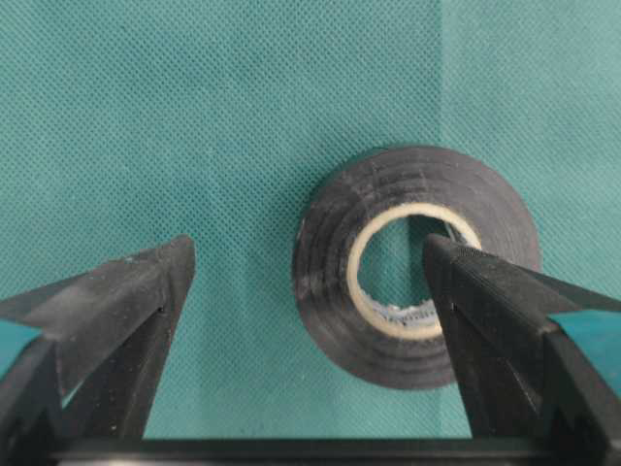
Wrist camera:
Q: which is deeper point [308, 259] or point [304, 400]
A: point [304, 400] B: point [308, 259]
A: A
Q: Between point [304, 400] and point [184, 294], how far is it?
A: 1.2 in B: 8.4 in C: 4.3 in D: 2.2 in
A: D
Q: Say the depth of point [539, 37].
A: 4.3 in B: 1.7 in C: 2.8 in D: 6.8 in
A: D
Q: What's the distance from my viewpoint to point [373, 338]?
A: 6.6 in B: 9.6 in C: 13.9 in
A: A
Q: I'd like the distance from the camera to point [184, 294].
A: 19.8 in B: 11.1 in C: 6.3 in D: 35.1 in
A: C
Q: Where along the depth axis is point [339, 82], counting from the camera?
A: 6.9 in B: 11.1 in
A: A
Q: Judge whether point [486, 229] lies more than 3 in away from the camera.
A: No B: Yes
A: B
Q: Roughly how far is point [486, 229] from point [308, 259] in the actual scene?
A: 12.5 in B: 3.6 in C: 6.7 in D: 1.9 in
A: D
